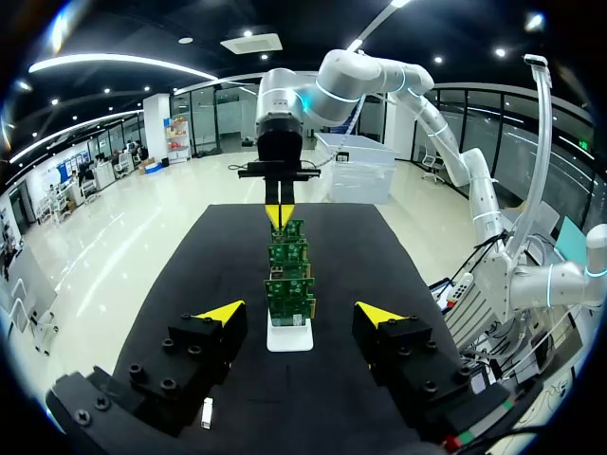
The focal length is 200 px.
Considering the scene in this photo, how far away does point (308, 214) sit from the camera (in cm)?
72.6

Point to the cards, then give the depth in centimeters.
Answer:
[289, 285], 25.4 centimeters

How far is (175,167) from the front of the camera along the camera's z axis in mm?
4523

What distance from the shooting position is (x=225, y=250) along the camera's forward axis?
1.732 feet

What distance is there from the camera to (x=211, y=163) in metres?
4.478

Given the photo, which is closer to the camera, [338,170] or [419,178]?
[338,170]

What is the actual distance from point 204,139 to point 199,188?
9.535ft

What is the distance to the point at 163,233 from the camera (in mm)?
1955

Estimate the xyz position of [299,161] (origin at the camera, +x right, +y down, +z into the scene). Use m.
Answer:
(-0.011, -0.115, 0.319)

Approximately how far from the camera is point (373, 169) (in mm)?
2440

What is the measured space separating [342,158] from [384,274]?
7.059 feet

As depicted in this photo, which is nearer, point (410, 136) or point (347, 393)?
point (347, 393)

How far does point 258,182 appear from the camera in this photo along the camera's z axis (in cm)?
330.4

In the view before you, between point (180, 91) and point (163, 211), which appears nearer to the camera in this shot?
point (163, 211)

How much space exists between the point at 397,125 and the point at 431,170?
154.6 cm

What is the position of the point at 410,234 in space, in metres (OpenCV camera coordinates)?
(1.240, 0.043, 2.143)

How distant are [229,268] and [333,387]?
360 mm

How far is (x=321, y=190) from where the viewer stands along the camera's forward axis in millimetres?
2923
